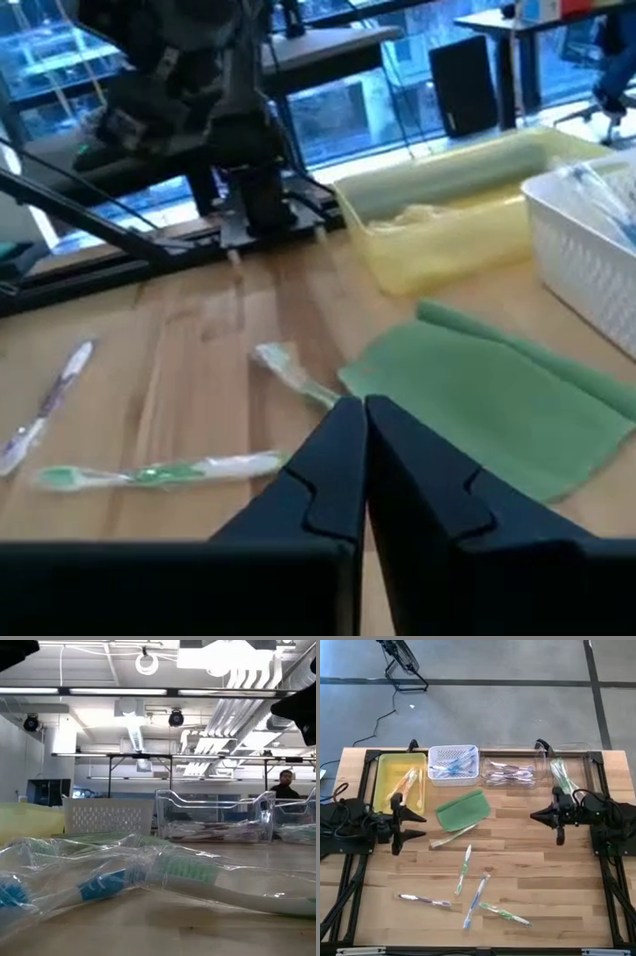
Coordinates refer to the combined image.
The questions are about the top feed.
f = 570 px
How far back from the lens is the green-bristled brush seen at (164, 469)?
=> 39.1cm
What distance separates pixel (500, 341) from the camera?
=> 40.5cm
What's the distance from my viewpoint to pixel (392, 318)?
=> 49.5cm
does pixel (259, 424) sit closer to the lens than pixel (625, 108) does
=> Yes
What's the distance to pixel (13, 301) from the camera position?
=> 68.4cm
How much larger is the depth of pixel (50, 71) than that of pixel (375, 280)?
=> 262.2cm
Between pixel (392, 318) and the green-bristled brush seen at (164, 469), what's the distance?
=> 22.3cm
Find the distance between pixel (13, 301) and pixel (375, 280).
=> 44.1cm
